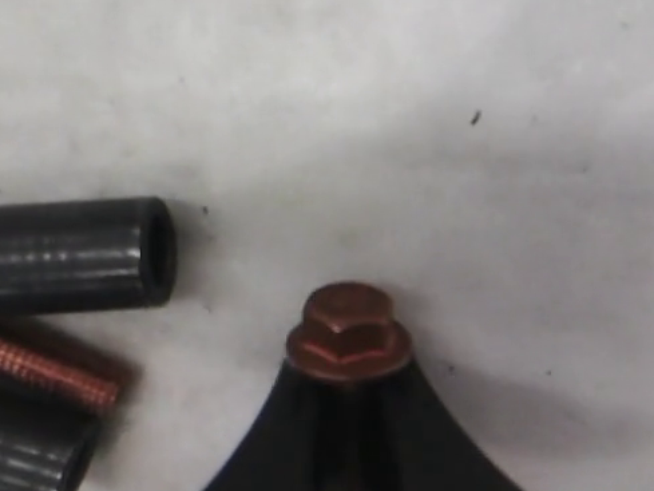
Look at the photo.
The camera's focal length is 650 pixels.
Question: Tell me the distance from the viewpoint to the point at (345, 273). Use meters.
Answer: 0.112 meters

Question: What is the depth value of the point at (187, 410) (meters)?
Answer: 0.121 meters

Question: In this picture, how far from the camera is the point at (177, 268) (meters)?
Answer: 0.112 meters

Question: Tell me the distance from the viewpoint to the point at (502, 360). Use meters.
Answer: 0.117 meters

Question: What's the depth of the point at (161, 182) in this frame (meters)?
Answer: 0.108 meters

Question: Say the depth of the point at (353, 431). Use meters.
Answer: 0.103 meters

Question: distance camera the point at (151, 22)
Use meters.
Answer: 0.099 meters

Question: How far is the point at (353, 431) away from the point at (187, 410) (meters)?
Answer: 0.034 meters

